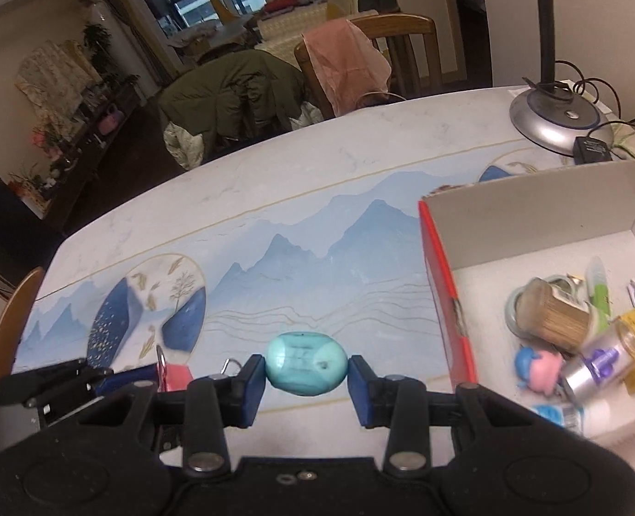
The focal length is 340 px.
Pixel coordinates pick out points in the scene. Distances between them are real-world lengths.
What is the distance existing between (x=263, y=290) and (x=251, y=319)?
3.8cm

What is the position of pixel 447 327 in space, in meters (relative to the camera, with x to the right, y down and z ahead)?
(0.101, 0.052, 0.248)

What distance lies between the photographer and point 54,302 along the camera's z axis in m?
0.561

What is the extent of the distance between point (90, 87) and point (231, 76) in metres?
3.314

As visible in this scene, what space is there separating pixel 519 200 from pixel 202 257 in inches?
15.75

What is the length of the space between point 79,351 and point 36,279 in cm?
40.8

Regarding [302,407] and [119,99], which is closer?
[302,407]

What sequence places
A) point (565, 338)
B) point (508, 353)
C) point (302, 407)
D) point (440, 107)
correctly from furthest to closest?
point (440, 107), point (302, 407), point (508, 353), point (565, 338)

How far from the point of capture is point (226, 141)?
1265 millimetres

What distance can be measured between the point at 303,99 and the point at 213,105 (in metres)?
0.332

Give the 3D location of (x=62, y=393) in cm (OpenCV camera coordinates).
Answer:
(-15.5, 8.0, 15.4)

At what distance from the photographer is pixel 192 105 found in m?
1.115

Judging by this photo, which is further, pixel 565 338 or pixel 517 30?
pixel 517 30

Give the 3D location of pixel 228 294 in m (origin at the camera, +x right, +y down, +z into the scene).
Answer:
(-0.109, 0.044, 0.411)

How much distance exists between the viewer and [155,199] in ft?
2.038

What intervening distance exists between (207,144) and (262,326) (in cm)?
106.4

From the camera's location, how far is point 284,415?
29.9 centimetres

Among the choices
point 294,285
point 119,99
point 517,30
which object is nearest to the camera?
point 294,285

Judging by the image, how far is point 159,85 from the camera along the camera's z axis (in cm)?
399.3

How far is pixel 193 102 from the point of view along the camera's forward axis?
1110mm

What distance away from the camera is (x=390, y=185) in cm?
43.4

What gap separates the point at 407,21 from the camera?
0.837 m

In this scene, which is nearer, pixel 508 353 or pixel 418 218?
pixel 508 353
